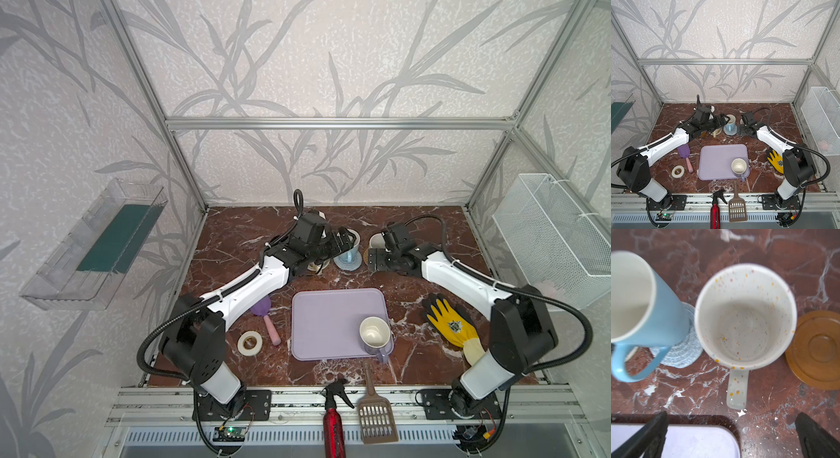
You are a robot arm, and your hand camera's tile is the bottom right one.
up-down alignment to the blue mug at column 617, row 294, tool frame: 7 cm up
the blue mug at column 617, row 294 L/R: left
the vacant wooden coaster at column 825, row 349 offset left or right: 14 cm to the right
